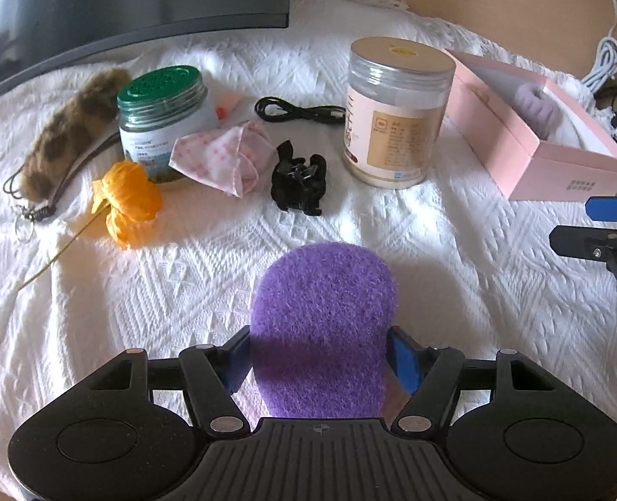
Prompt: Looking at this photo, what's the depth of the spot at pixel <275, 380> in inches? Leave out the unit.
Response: 4.6

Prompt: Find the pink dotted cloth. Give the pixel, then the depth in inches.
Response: <226, 161>, 7.5 inches

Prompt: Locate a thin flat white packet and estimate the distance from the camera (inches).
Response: No thin flat white packet in this image

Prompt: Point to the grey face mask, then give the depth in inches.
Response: No grey face mask visible

